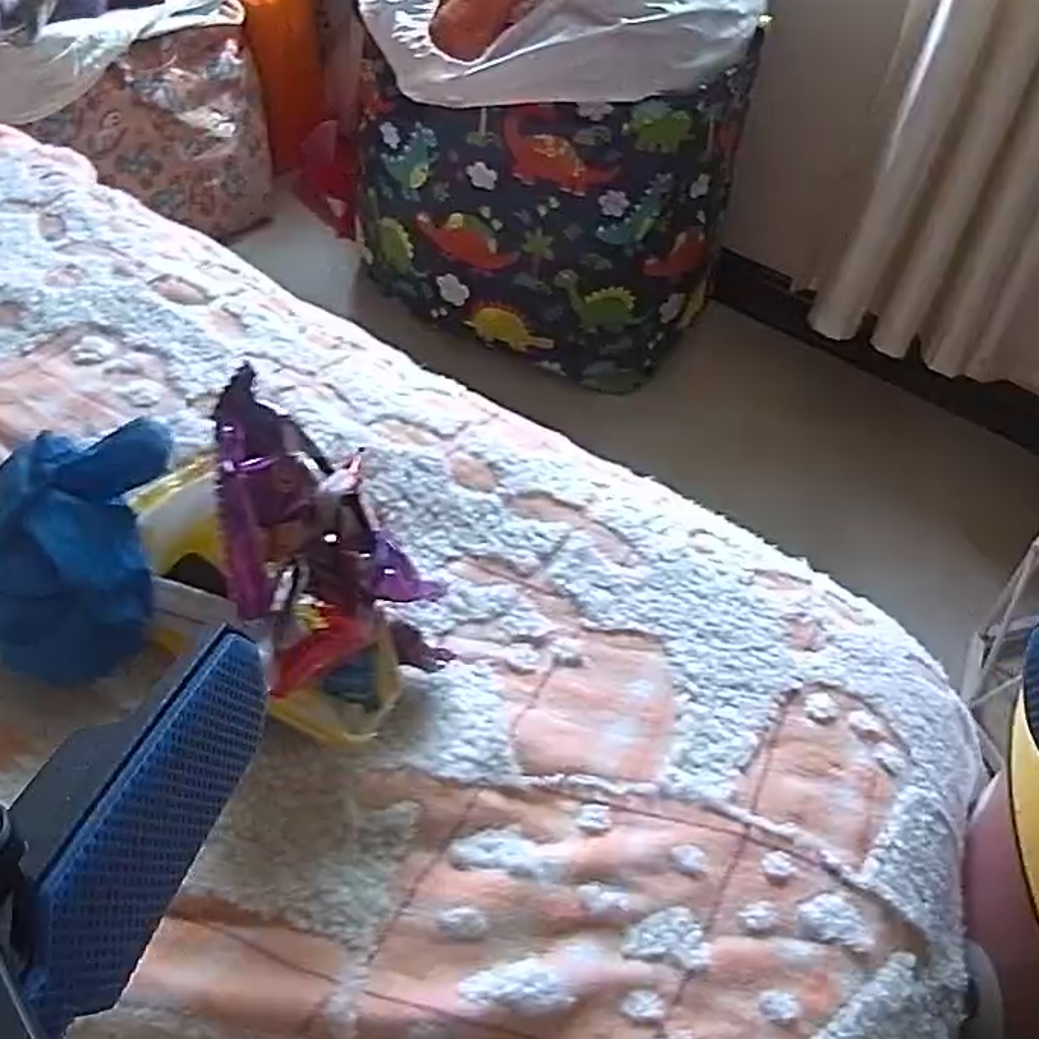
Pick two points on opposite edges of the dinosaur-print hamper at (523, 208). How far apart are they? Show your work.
True span ≈ 50.6 cm
Opposite edges: (358, 208), (724, 208)
Span in pixels = 724 - 358 = 366 px
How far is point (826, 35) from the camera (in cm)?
129.3
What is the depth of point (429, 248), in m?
1.209
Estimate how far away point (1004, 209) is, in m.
1.193
